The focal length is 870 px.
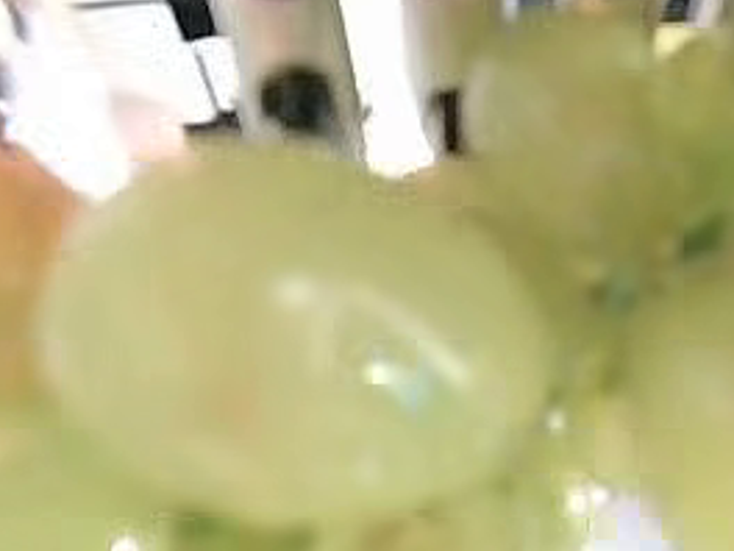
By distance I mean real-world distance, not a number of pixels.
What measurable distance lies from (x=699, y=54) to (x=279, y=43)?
4.7 cm

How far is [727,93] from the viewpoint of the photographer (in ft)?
0.277

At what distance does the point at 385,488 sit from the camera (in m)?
0.064

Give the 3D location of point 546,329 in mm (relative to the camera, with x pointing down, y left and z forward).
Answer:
(5, -16, 75)

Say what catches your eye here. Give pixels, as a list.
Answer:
- grapes [315,466]

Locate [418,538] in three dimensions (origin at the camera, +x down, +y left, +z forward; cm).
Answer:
(2.1, -0.4, 6.8)

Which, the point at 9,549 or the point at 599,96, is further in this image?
the point at 599,96

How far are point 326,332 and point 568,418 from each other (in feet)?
0.097

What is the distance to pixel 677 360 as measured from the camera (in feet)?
0.247

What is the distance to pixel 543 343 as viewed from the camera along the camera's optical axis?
7.2 centimetres

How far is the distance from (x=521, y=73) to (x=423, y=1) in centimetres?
1.7

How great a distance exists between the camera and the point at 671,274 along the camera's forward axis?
83mm

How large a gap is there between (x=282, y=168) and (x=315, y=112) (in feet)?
0.143

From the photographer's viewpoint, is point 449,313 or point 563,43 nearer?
point 449,313

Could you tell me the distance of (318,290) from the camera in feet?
0.207

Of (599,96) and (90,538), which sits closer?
(90,538)

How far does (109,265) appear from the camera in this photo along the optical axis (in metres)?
0.069

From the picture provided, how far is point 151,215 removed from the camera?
0.069m
